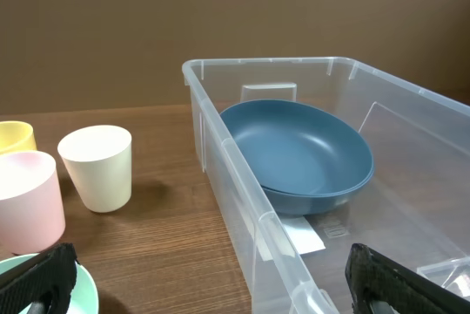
### How far must the jaws travel forward to reach the level of the container at (418, 214)?
20.7 centimeters

### Operator check: the green bowl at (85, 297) left or right of TCP?
left

### The green bowl — how far ahead of the fingertips along the approach axis?
7.7 centimeters

